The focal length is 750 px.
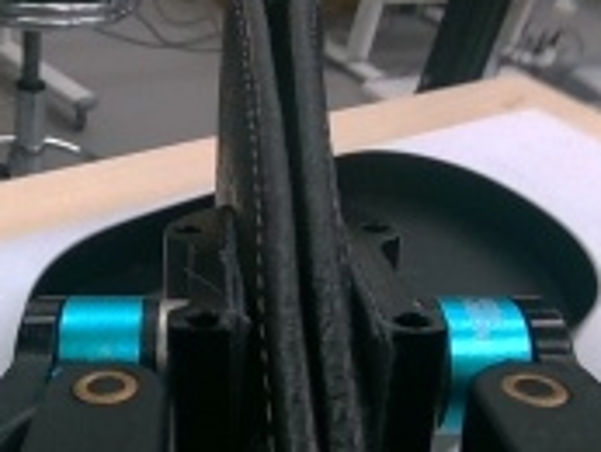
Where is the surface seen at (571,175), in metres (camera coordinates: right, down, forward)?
(0.186, -0.034, 0.554)

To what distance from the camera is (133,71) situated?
2.021 metres

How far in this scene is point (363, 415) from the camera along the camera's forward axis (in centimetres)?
8.1

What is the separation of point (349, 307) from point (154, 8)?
2535 mm

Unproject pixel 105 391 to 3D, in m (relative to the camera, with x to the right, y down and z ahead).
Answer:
(-0.019, 0.016, 0.071)

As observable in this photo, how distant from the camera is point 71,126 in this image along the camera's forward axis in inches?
66.11

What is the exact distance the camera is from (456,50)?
1.473 m

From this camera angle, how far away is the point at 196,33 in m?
2.367

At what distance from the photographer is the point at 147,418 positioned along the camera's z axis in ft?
0.219

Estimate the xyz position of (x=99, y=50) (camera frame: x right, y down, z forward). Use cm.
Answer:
(-56.7, -49.0, 207.4)

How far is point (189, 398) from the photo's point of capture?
81mm

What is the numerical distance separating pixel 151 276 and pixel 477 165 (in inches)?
10.94

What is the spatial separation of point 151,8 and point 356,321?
2.533 meters

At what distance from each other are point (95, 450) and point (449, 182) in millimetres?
395

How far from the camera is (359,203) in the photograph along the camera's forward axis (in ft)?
1.431

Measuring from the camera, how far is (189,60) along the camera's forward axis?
2151mm

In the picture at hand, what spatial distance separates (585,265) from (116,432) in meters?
0.363
